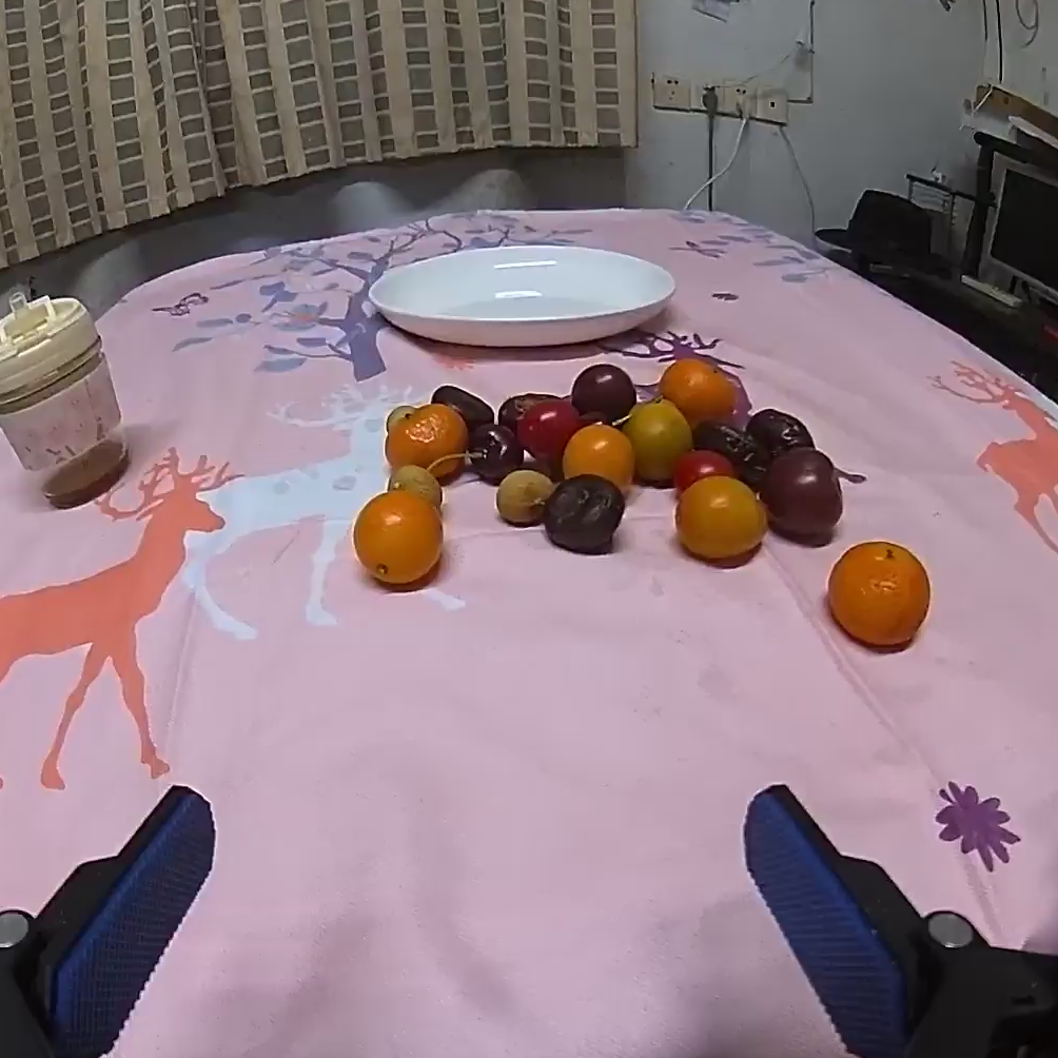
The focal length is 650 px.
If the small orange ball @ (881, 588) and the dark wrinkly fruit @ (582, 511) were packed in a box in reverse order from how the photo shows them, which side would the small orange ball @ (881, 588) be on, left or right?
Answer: Left.
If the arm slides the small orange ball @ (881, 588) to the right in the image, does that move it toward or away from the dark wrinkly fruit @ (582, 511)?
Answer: Away from.
